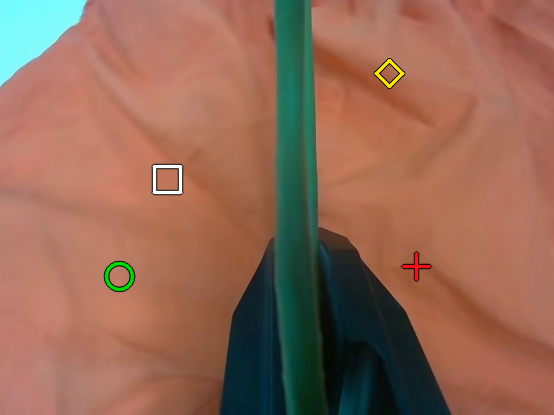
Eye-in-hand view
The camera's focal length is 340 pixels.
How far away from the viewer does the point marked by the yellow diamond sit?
Roughly 13.7 cm.
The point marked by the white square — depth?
Roughly 14.1 cm.
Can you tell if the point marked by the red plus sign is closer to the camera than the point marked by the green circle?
Yes.
